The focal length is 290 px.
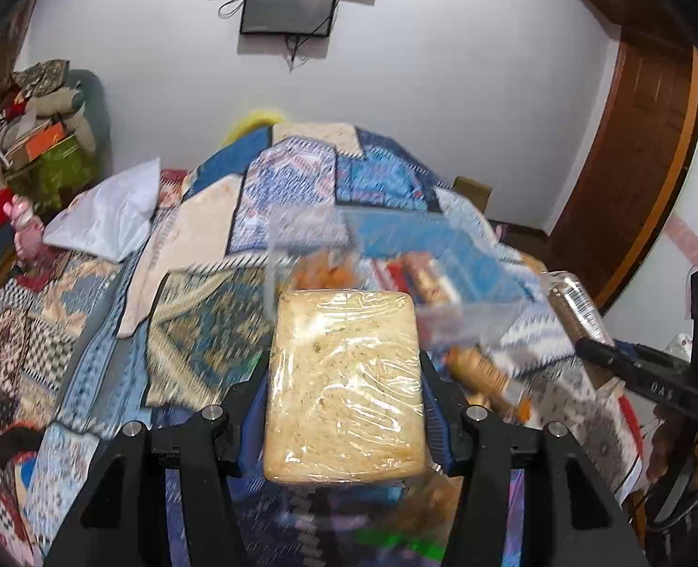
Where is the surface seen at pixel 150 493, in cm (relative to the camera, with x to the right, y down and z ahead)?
(-5.0, 5.3, 4.4)

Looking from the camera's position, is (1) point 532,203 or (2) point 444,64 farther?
(1) point 532,203

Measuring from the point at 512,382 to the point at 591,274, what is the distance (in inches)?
75.99

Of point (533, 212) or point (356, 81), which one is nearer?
point (356, 81)

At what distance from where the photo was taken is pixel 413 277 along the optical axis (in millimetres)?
336

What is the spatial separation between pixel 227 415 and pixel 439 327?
217 millimetres

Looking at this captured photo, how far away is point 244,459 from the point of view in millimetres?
64

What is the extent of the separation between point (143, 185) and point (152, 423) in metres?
0.756

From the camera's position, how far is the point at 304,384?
3.50 inches

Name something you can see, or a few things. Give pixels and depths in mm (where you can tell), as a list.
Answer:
- white pillow [107, 216]: 580 mm
- wooden door [636, 169]
- clear plastic bin [388, 267]

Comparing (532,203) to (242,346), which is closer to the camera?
(242,346)

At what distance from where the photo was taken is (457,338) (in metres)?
0.279

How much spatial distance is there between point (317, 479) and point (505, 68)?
5.899ft

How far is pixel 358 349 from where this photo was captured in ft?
0.319

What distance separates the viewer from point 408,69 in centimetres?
108.3

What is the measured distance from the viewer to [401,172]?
59.6 cm

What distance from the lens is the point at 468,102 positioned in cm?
121.7

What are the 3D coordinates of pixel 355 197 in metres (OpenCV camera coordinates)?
(0.012, -0.160, 0.523)
